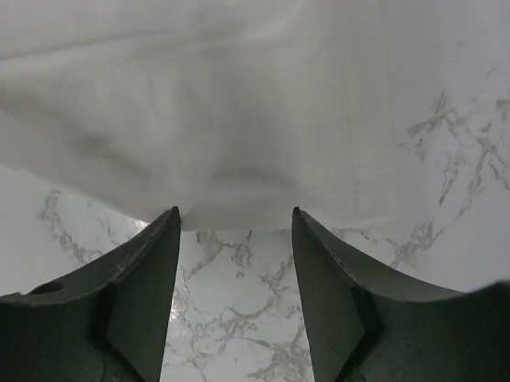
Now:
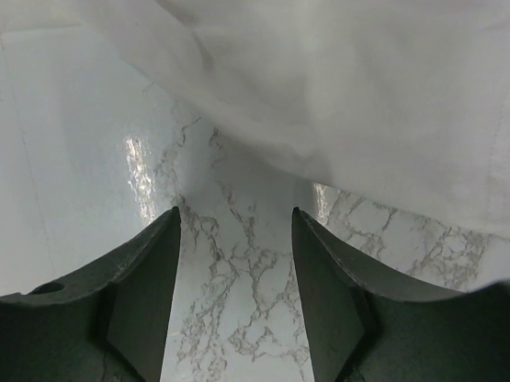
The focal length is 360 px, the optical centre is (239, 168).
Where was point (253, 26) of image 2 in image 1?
[100, 82]
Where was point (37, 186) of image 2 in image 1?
out of view
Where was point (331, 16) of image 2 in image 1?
[165, 64]
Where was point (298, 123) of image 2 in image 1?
[154, 158]
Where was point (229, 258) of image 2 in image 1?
hidden
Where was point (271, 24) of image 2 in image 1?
[116, 78]
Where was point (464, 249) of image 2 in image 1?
hidden
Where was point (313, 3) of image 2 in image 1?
[148, 55]
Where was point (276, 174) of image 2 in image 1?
[144, 204]
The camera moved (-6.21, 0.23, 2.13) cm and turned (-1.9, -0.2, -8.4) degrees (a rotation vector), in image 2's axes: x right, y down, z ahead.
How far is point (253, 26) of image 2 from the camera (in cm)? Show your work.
In image 1: (100, 82)
Lens distortion: small
Without the rotation = (100, 82) rotated by (1.9, 0.2, 8.4) degrees = (115, 50)
Shift in x = 115 - 253 = -138 px
Pixels from centre = 115 - 239 = -124 px
Depth = (focal length · move right - pixels from centre · move ahead) / shift = (360 · (-6.21) - (-124) · 2.13) / (-138) = (-2235.6 - (-264.12)) / (-138) = -1971.48 / (-138) = 14.3 cm
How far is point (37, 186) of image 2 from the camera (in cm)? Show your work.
In image 1: out of view, so can't triangulate
Depth by eye ≈ 15.5 cm
